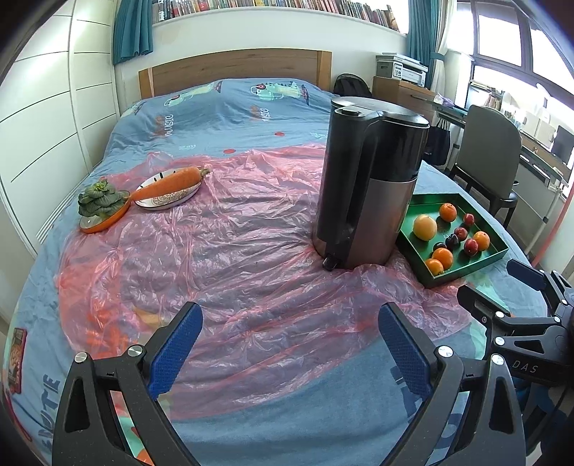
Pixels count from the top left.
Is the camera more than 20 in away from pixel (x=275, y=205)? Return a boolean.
false
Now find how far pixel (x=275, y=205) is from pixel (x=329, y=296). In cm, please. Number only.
21
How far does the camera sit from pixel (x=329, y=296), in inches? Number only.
11
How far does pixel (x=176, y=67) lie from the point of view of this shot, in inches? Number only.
44
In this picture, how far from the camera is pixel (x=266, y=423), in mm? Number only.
168
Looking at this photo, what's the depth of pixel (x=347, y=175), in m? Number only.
0.19
